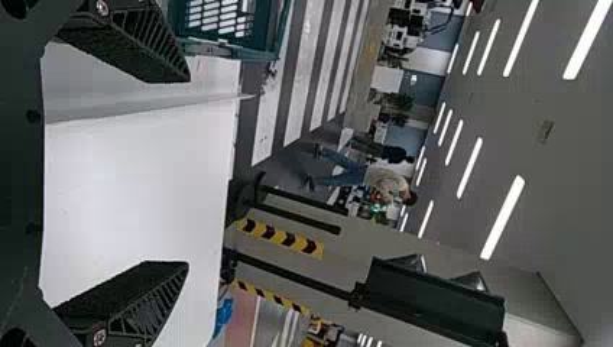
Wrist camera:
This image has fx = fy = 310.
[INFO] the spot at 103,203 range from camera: 41.5 centimetres
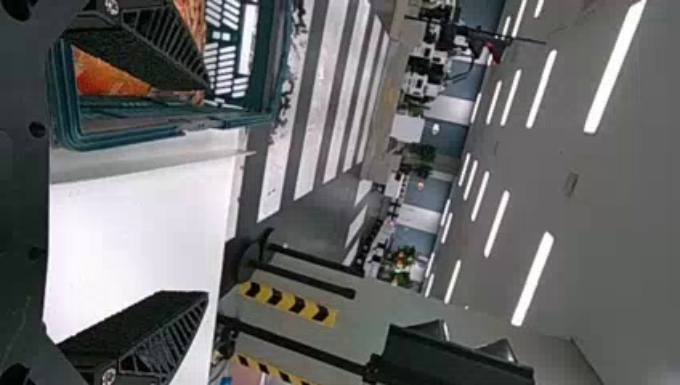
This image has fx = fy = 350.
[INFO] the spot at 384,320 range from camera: 268.9 centimetres
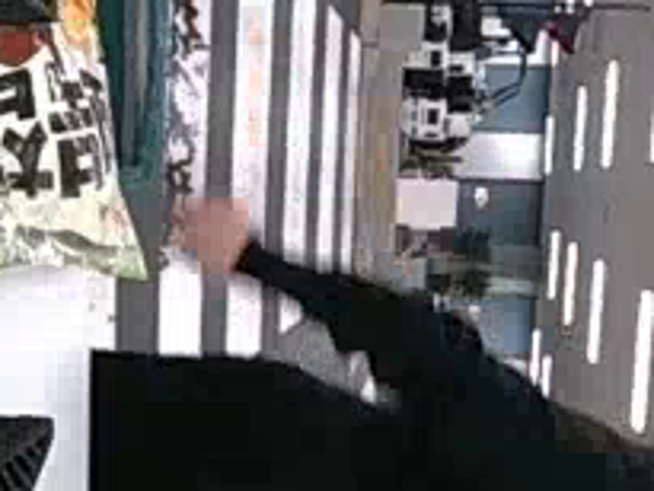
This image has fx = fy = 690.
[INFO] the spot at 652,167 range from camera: 640.0 centimetres
